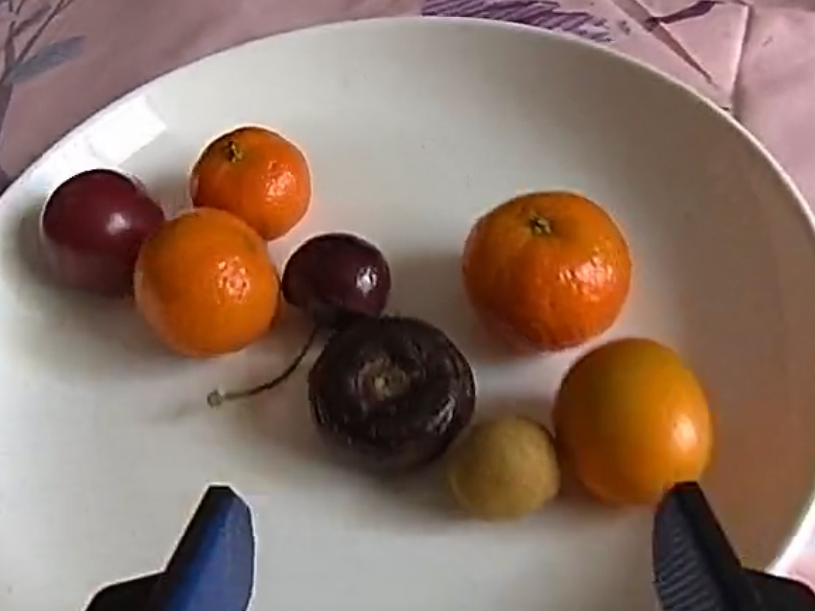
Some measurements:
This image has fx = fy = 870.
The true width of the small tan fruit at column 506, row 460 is 2.6 centimeters.
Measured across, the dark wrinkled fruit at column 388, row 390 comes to 4.0 centimeters.
